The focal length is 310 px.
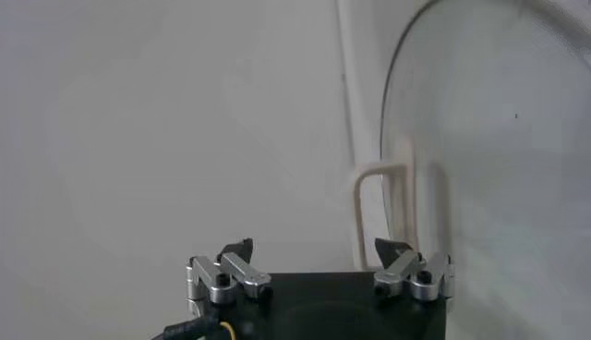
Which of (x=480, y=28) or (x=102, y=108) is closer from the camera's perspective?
(x=480, y=28)

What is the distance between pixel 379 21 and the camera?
336 mm

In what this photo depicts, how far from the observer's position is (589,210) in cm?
12.7

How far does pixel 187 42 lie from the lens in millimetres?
539

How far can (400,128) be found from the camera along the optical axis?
1.023 ft

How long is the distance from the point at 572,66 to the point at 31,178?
776mm

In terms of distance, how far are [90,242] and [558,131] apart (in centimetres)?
71.5

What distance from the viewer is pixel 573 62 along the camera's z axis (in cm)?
12.5

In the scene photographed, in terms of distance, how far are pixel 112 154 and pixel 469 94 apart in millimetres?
593

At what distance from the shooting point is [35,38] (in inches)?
20.70

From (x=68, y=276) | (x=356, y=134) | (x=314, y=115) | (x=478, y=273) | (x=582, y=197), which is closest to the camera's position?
(x=582, y=197)

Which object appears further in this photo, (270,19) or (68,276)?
(68,276)

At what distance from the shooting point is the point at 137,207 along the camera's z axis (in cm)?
58.6

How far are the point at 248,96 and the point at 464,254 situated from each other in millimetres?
441

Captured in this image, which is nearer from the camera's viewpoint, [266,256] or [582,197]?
[582,197]

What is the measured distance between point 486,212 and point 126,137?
1.911 ft

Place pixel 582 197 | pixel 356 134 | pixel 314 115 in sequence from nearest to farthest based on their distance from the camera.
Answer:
pixel 582 197 → pixel 356 134 → pixel 314 115

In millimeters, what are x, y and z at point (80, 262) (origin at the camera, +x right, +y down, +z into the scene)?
(-431, 176, 605)

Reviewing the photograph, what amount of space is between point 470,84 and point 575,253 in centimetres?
10.9

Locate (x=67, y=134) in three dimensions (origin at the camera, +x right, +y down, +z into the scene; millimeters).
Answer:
(-426, -76, 564)

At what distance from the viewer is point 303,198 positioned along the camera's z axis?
58.3 cm

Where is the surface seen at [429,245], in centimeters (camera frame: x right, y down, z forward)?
(12.6, 6.6, 28.5)

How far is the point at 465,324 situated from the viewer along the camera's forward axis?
23.4cm
